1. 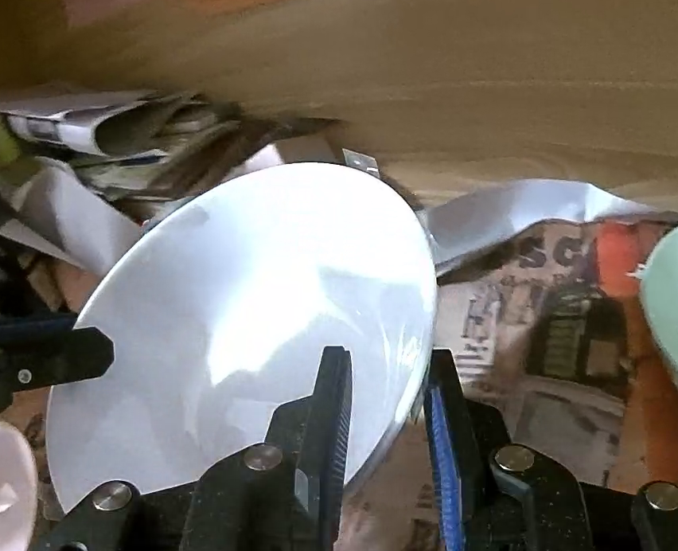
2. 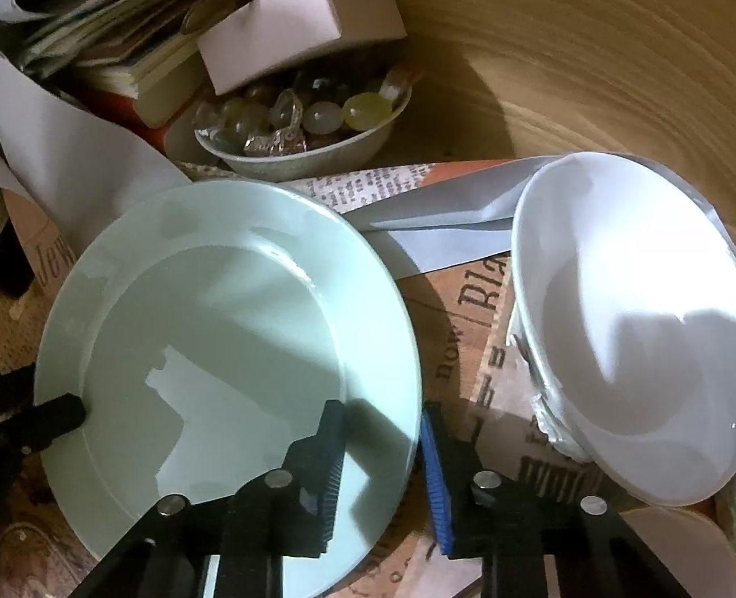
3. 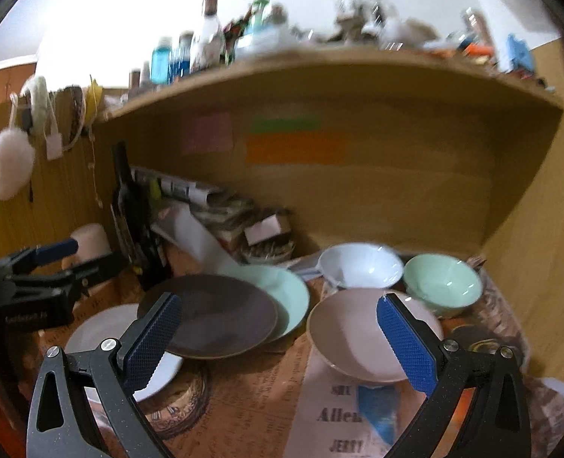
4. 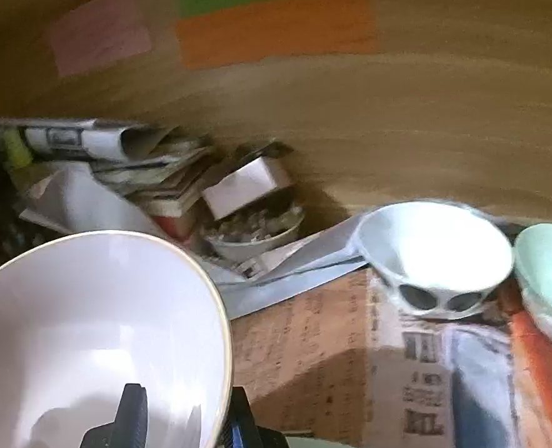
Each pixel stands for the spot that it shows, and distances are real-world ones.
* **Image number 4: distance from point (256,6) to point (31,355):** 37.3 centimeters
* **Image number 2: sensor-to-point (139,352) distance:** 12.5 centimeters
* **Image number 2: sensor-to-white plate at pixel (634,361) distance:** 11.8 centimeters
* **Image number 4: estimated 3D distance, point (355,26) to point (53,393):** 39.7 centimeters
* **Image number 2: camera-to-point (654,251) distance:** 12.3 centimeters
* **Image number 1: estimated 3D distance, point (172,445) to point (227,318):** 4.8 centimeters
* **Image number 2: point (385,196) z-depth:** 13.1 centimeters
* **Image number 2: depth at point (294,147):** 12.8 centimeters
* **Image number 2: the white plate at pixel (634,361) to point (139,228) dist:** 22.4 centimeters
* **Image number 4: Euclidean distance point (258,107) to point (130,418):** 37.5 centimeters
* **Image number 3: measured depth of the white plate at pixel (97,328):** 25.2 centimeters
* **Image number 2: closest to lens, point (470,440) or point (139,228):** point (470,440)
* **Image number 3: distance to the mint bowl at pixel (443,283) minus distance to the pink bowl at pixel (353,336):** 4.2 centimeters
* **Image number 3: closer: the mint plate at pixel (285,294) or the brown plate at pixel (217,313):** the brown plate
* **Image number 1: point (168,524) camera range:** 6.9 centimeters
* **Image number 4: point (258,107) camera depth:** 41.1 centimeters
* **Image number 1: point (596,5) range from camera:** 24.7 centimeters
